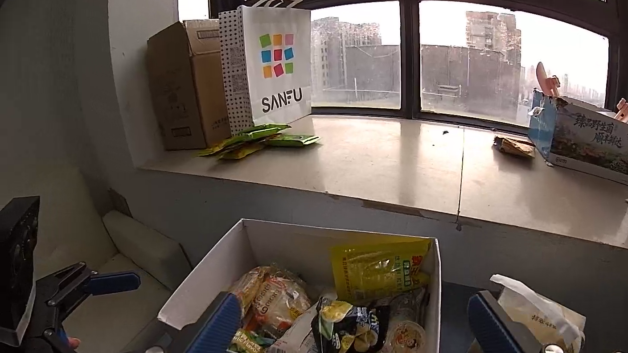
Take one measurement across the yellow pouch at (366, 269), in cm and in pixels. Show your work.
Real size ≈ 12.2 cm
Opposite edges: (333, 278), (427, 254)
Apparent size = √((427 − 333)² + (278 − 254)²) = 97 px
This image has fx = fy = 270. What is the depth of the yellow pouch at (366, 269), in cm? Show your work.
Distance = focal length × real size / apparent size = 270 × 12.2 / 97 = 34.0 cm
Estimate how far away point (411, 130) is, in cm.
70.8
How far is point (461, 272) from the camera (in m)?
0.403
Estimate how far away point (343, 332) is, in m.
0.267
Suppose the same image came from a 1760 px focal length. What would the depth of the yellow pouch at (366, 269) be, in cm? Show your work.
Distance = focal length × real size / apparent size = 1760 × 12.2 / 97 = 221.4 cm
